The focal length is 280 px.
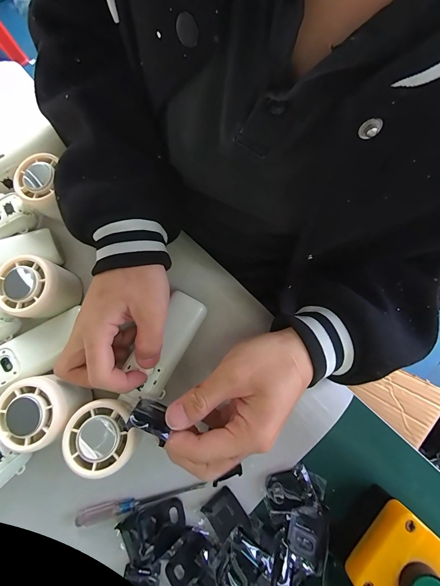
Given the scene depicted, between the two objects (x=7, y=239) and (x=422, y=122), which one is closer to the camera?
(x=422, y=122)

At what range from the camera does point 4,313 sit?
0.862ft

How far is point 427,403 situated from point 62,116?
0.616 m

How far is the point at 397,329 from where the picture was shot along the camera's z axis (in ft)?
0.749

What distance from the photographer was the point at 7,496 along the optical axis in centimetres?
24.6

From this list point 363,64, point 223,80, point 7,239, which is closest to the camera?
point 363,64

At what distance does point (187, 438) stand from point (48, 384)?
12.6cm

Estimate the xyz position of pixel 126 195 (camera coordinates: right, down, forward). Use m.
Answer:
(-0.082, -0.086, 0.248)

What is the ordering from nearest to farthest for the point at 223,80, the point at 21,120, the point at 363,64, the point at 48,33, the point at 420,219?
the point at 363,64, the point at 223,80, the point at 420,219, the point at 48,33, the point at 21,120

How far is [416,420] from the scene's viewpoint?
1.469 ft

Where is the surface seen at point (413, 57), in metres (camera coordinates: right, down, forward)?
(0.073, -0.089, 0.106)

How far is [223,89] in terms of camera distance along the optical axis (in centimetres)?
16.2

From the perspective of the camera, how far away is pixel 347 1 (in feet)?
0.399

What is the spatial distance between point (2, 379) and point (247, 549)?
25.1cm

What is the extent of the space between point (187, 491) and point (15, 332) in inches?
8.69

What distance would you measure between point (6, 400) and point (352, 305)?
11.41 inches

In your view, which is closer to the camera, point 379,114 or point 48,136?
point 379,114

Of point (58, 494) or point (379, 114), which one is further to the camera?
point (58, 494)

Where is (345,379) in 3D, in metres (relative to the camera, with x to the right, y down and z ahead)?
(0.110, 0.076, 0.247)

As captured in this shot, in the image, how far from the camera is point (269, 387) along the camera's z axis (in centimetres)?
19.4

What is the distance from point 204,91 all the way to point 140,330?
0.170m

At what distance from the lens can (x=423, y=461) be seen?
0.266 meters

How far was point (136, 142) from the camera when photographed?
237 mm
